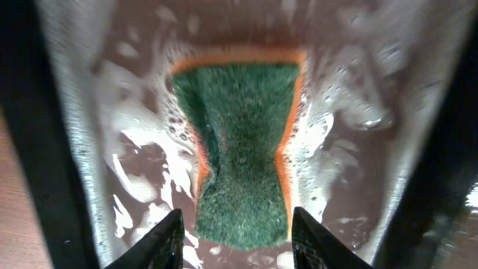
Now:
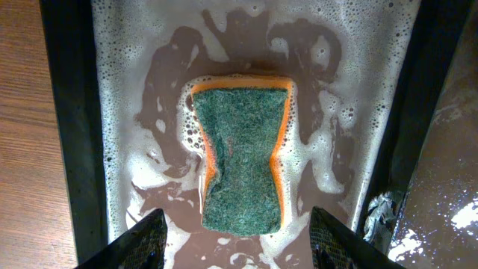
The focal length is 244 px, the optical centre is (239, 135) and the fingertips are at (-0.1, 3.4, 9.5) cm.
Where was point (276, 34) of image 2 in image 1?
out of view
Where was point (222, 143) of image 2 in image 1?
[215, 135]
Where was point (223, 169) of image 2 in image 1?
[218, 168]
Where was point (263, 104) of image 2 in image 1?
[265, 85]
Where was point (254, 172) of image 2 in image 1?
[255, 174]
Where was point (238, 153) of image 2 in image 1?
[234, 151]
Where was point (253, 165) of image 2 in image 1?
[253, 165]
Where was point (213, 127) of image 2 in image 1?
[202, 117]
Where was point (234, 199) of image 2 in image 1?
[230, 206]
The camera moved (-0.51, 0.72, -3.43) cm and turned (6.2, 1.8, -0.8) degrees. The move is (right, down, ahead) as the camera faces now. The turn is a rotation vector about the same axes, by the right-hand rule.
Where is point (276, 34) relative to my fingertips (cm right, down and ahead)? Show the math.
Same point in image 1: out of view, so can't triangulate
Depth by eye ~ 13.3 cm
Right of the camera = (x - centre x) * depth / focal length = (276 - 239) * 13.3 / 244 = 2.0 cm
Down from the camera = (y - centre y) * depth / focal length = (34 - 135) * 13.3 / 244 = -5.5 cm
Offset = (right, down, depth) - fingertips = (2.0, -5.5, 13.3) - (-0.1, 3.4, 9.5) = (2.1, -8.9, 3.8) cm
Between the fingers? no
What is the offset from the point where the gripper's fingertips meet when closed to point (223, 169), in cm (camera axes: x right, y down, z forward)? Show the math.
Same point in image 1: (218, 168)
Lens distortion: small
With the camera's turn undone = (218, 168) rotated by (-6.2, -1.8, 0.8) degrees = (209, 195)
Shift in y = 195 - 169 = 26 px
Pixels from centre = 195 - 135 = 60 px
Depth = (focal length * move down - pixels from centre * move ahead) / shift = (244 * 0.72 - 60 * (-3.43)) / 26 = (175.68 - (-205.8)) / 26 = 381.48 / 26 = 14.7 cm
Right of the camera = (x - centre x) * depth / focal length = (223 - 239) * 14.7 / 244 = -1.0 cm
Down from the camera = (y - centre y) * depth / focal length = (169 - 135) * 14.7 / 244 = 2.0 cm
Offset = (right, down, depth) - fingertips = (-1.0, 2.0, 14.7) - (-0.1, 3.4, 9.5) = (-0.9, -1.4, 5.2) cm
Between the fingers? no
